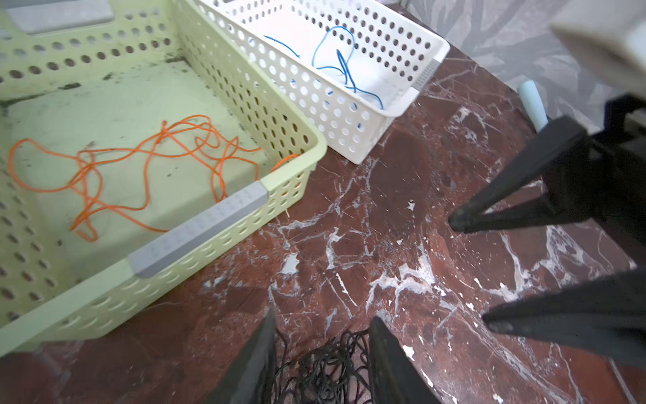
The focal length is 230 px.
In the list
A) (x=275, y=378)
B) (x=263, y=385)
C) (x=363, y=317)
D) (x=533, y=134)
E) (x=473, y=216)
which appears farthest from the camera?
(x=533, y=134)

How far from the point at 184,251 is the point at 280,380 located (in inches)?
4.63

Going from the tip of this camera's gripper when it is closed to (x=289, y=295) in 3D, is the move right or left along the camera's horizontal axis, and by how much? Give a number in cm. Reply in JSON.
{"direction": "left", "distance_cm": 2.8}

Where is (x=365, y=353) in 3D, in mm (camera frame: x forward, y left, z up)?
(189, -36, -119)

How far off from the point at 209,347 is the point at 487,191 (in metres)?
0.219

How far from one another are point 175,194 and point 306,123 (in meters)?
0.144

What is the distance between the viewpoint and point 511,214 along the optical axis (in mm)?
150

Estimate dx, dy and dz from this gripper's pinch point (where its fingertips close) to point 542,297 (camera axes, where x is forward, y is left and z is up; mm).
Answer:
(2, -94, 13)

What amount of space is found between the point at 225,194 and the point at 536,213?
0.253m

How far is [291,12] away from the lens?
1.328 feet

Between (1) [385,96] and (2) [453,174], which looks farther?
(1) [385,96]

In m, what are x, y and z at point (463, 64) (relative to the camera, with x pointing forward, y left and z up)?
(0.478, -0.300, 0.270)

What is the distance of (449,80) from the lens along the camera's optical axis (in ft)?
1.429

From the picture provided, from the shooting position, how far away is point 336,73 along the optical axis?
14.42 inches

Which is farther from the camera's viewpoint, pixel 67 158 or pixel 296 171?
pixel 67 158

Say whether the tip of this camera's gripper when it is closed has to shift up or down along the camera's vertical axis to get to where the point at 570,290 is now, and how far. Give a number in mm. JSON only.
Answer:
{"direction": "up", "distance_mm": 18}

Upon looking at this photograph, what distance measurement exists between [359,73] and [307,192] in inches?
9.44

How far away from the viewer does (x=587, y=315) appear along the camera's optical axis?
84 millimetres

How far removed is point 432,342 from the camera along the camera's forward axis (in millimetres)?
204

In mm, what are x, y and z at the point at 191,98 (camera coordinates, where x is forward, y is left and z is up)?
(285, 164, 120)

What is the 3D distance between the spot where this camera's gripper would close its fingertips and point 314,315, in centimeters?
11.0

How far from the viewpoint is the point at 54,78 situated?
0.814 feet

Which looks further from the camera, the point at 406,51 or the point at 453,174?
the point at 406,51

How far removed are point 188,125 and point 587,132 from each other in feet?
1.080

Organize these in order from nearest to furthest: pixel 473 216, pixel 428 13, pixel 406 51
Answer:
pixel 473 216 < pixel 406 51 < pixel 428 13

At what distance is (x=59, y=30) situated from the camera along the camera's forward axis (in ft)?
0.760

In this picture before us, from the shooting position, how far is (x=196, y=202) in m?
0.221
